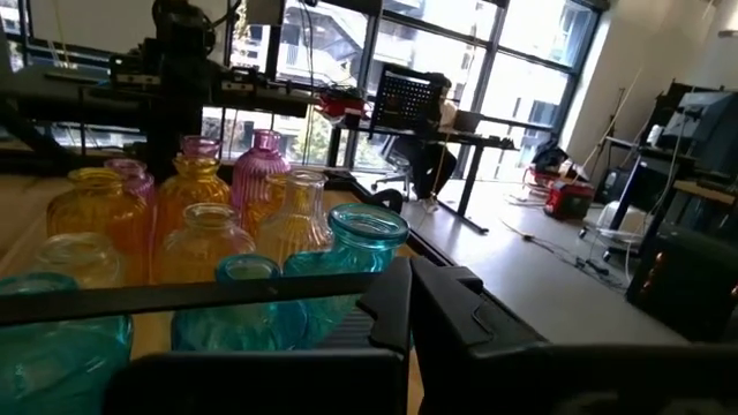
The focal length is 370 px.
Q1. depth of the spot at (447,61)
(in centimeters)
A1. ~417.2 cm

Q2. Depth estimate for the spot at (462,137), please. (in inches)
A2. ~116.6 in

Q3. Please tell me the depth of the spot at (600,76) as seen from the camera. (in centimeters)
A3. ~475.6 cm

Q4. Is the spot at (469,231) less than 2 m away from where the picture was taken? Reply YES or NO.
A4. NO

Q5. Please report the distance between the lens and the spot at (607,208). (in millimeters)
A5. ~3814 mm

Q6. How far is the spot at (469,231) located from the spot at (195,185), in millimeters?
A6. ~3233 mm

